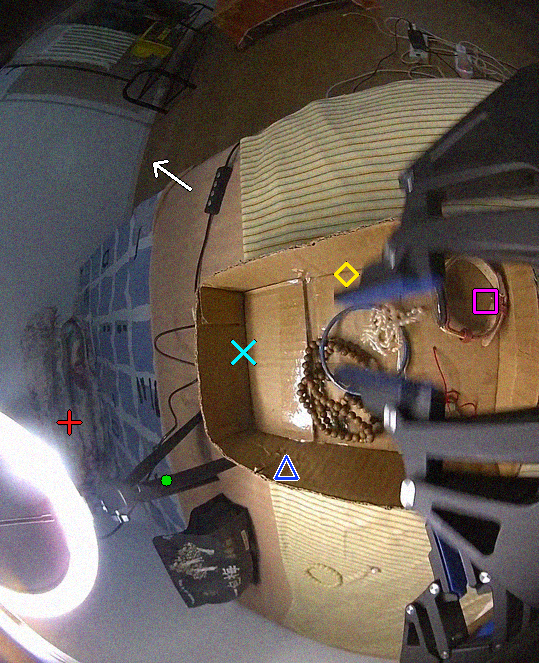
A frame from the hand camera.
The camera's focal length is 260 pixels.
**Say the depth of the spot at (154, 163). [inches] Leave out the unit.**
44.3

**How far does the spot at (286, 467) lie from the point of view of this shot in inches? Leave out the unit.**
7.9

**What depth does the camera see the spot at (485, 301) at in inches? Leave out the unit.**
5.3

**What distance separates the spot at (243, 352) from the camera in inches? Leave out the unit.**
10.5

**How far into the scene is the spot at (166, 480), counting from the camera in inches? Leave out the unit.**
9.2

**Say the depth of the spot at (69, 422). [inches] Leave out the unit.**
27.3

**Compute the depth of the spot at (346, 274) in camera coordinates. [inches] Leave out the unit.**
7.9

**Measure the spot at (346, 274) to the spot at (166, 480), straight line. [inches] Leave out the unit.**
11.1

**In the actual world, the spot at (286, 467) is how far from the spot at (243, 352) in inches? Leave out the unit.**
4.9

